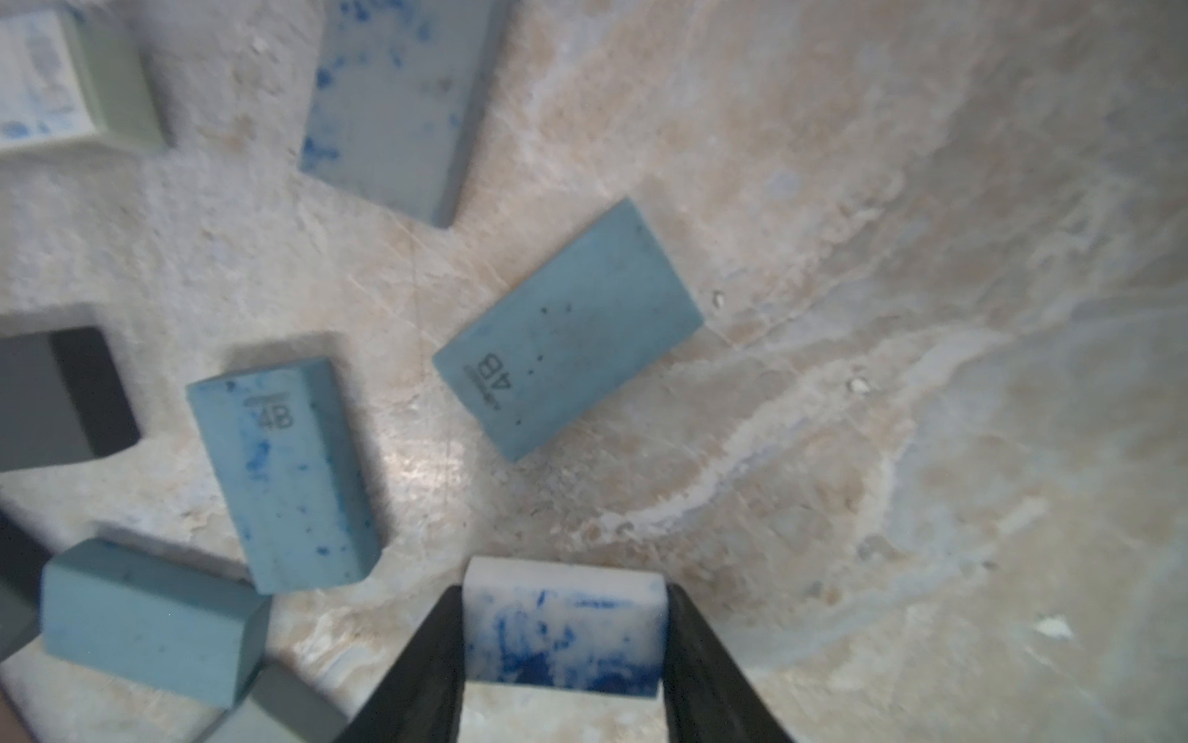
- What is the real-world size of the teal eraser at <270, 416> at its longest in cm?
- 4.4 cm
